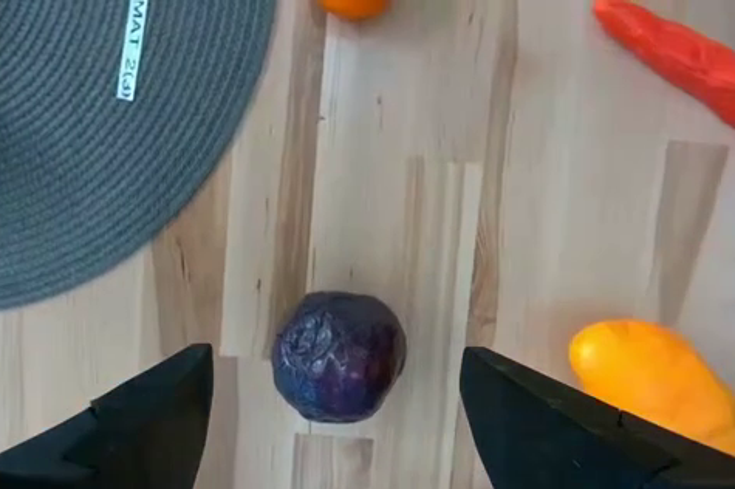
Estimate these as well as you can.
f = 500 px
> What distance lies between the purple plum near (339, 355) and the tips of the gripper (centimeters)? No need to be exact. Answer in JSON.
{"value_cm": 11}
